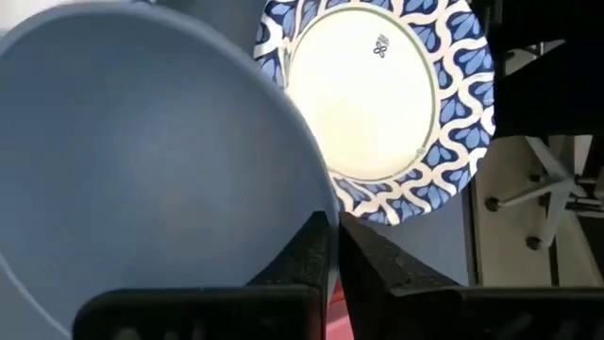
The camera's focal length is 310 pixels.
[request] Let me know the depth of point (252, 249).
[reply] 0.128m
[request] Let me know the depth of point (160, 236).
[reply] 0.134m
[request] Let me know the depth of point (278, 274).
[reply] 0.063m
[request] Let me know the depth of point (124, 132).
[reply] 0.119m
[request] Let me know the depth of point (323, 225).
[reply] 0.092m
